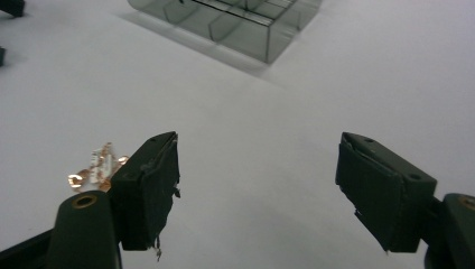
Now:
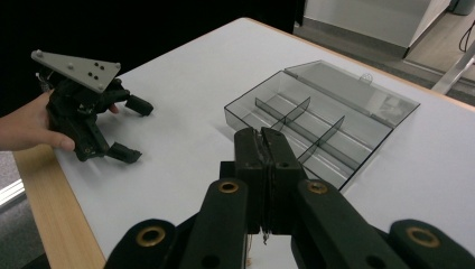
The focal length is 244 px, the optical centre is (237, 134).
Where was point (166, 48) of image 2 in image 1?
out of view
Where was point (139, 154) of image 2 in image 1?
[2, 50]
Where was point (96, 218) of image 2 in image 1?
out of view
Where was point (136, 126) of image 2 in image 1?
[4, 29]
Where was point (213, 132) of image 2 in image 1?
[115, 20]
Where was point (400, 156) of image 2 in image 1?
[345, 11]
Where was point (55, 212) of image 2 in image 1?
out of view
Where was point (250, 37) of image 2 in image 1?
out of view
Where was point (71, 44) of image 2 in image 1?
out of view
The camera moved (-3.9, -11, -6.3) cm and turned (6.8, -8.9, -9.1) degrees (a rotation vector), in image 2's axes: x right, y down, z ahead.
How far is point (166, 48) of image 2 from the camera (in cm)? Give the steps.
Same point in image 1: out of view, so can't triangulate
Depth ≈ 120.5 cm
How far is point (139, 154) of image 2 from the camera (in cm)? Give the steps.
Same point in image 1: (2, 50)
Lens distortion: small
Corrected for the turn = (2, 50) rotated by (-6.8, 8.9, 9.1) degrees = (84, 61)
Shift in y = 61 − 154 = -93 px
Pixels from centre = 61 − 134 = -73 px
Depth = (focal length × move down − pixels from centre × move ahead) ÷ shift = (244 × (-11) − (-73) × (-6.3)) ÷ (-93) = (-2684 − 459.9) ÷ (-93) = -3143.9 ÷ (-93) = 33.8 cm
